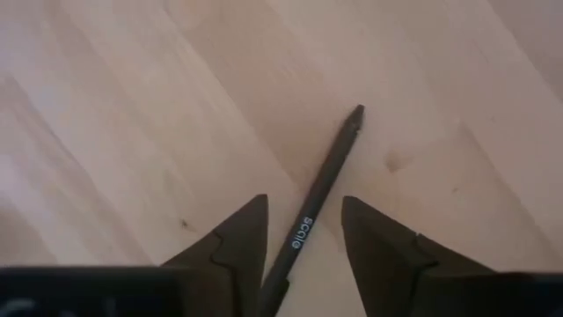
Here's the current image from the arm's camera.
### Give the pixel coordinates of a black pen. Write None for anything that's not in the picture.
[318, 195]

